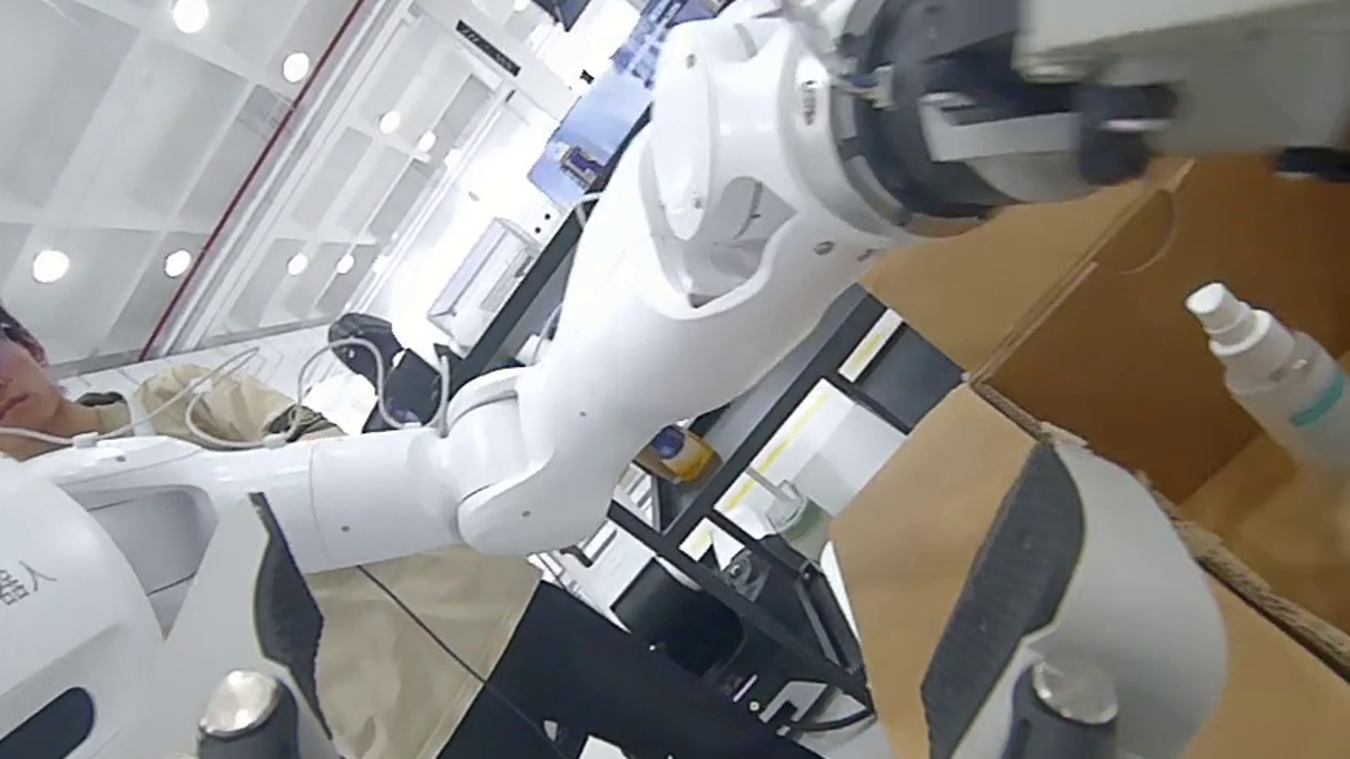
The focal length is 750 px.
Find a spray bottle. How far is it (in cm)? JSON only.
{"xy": [1285, 384], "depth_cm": 31.8}
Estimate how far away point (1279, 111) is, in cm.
12.8
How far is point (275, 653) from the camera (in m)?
0.091
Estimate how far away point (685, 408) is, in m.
0.344
